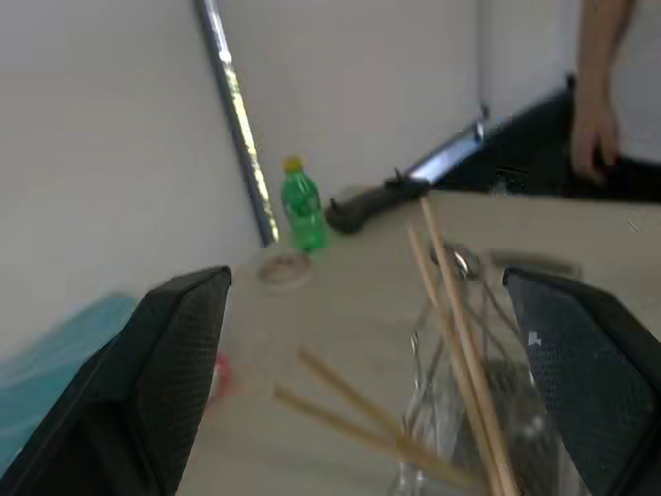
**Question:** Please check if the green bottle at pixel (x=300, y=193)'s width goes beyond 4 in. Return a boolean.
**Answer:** false

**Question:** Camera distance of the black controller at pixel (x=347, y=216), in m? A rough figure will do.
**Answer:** approx. 0.72 m

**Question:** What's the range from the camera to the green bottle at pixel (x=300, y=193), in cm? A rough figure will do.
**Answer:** approx. 66 cm

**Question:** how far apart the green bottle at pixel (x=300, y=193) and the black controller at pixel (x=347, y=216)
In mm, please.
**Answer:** approx. 106 mm

